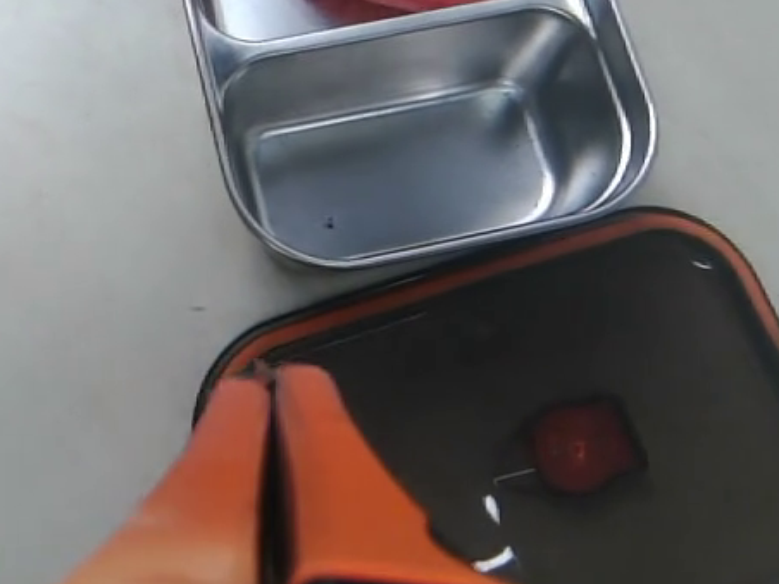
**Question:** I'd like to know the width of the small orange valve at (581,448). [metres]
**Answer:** 0.039 metres

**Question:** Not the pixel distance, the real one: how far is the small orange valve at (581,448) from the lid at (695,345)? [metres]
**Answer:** 0.065 metres

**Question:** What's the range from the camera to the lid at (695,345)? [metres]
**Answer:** 0.332 metres

